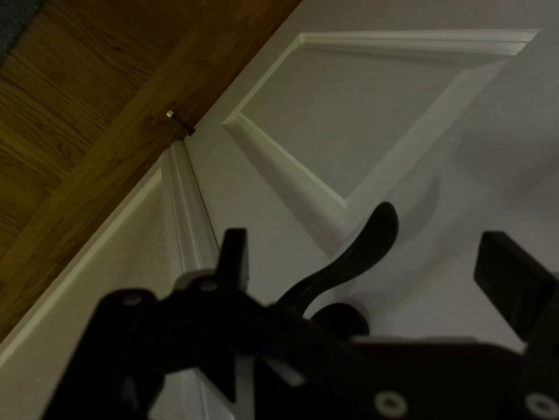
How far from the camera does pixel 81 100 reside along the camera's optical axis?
3.393 ft

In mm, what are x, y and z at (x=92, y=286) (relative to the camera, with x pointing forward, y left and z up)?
(882, 383, -157)

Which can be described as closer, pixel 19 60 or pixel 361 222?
pixel 361 222

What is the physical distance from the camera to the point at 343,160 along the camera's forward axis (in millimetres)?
458

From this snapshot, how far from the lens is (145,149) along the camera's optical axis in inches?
44.02

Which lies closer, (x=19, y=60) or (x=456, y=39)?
(x=456, y=39)

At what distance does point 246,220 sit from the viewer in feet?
1.78

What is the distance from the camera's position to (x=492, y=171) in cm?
30.1

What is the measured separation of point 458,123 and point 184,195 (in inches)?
20.30

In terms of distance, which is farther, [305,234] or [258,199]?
[258,199]

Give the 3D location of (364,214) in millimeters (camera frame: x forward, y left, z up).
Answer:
(375, -75, -4)

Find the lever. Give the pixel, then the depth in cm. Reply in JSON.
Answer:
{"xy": [358, 253], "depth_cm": 26.0}

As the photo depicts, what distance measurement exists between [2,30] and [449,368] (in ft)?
3.73

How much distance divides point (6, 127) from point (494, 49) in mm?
1042

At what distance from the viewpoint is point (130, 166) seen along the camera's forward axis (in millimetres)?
1121

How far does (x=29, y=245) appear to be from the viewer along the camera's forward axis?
1124mm

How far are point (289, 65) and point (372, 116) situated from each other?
1.336 feet

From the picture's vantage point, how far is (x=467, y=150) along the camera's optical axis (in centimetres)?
33.2
